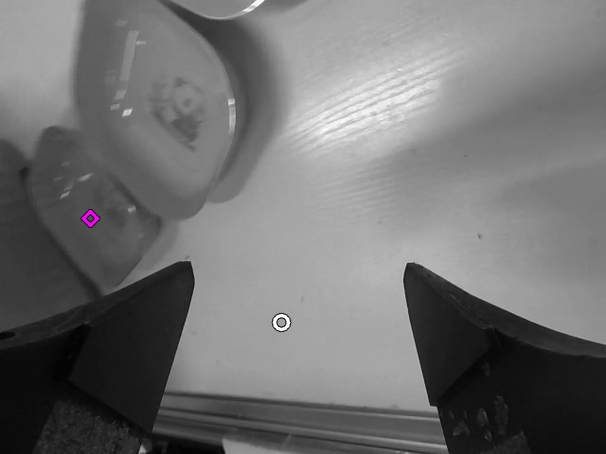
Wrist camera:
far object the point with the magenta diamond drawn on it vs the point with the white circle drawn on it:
point with the magenta diamond drawn on it
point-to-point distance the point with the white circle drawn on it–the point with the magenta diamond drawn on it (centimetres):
24.5
